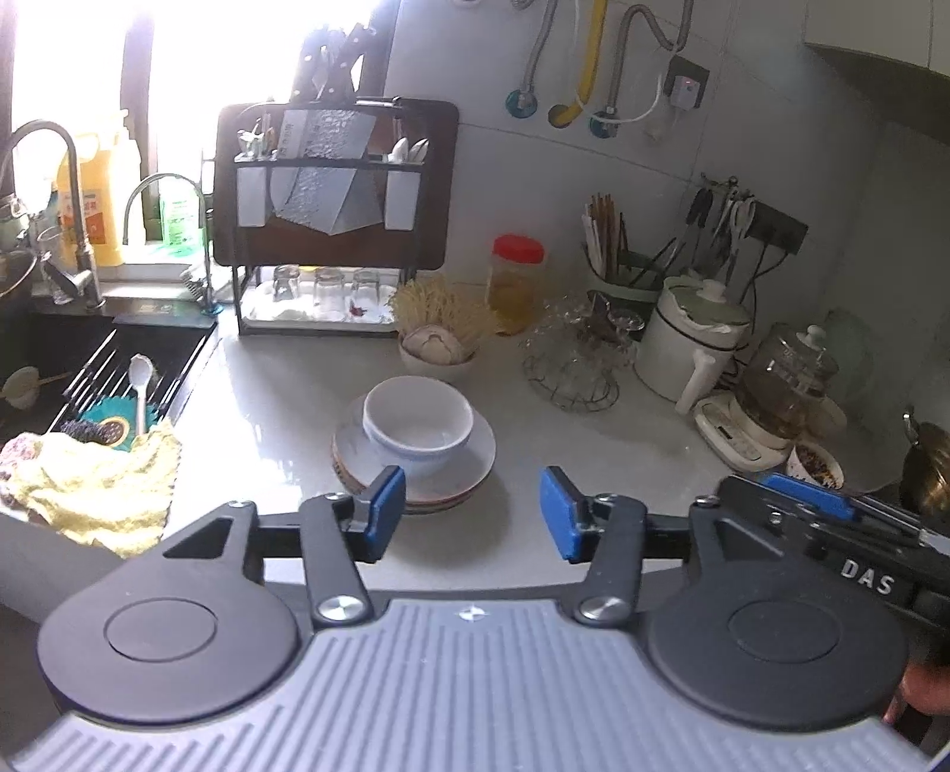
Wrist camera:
width of the jar at <515, 285> (mm)	97
depth reading for the sink at <119, 369> (mm)	632
line length the white bowl at <419, 425> to the dish rack at <332, 163> (mm)	376
d(the sink at <119, 369>, the jar at <515, 285>) (mm)	759
the jar at <515, 285> length (mm)	185
depth of the jar at <515, 285> (mm)	780
distance camera to the dish rack at <332, 163> (mm)	546
